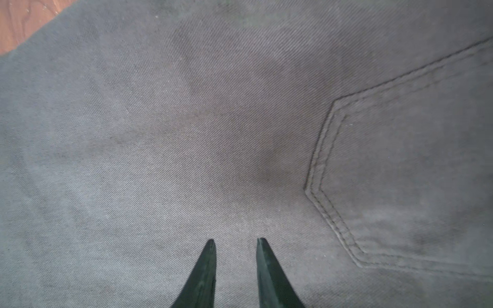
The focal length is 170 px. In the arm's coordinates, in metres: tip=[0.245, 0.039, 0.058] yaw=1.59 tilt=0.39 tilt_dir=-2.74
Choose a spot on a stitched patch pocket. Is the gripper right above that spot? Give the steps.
Stitched patch pocket: at (399, 182)
Going straight down, the gripper lands at: (243, 213)
Gap right in the image ≈ 0.099 m
Gap up in the image ≈ 0.030 m
Image right, in the arm's axes = (cos(yaw), sin(yaw)) = (cos(1.59), sin(1.59)) = (-0.019, 1.000)
Image up, in the arm's axes = (-sin(yaw), cos(yaw)) = (-1.000, -0.019)
Move = gap right × image right + gap up × image up = 0.099 × (-0.019, 1.000) + 0.030 × (-1.000, -0.019) = (-0.032, 0.098) m
Target = tip + move = (0.245, 0.039) + (-0.032, 0.098) = (0.213, 0.137) m
Distance to move = √((-0.032)² + 0.098²) = 0.103 m
Lined up (within 0.02 m)? 0.103 ≥ 0.02, so no
